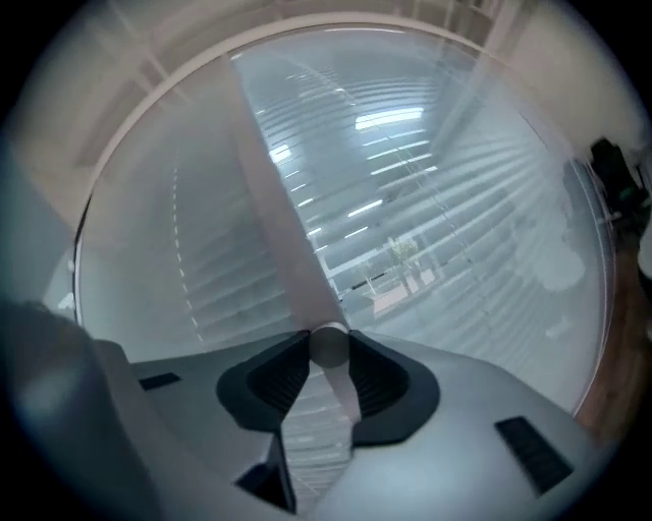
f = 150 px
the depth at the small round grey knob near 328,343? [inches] 4.0
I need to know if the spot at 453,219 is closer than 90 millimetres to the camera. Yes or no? no
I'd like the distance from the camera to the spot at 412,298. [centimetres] 13.7
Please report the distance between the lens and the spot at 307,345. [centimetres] 9.9
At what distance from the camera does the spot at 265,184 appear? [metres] 0.131
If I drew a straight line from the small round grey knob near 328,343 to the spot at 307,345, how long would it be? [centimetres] 1.5
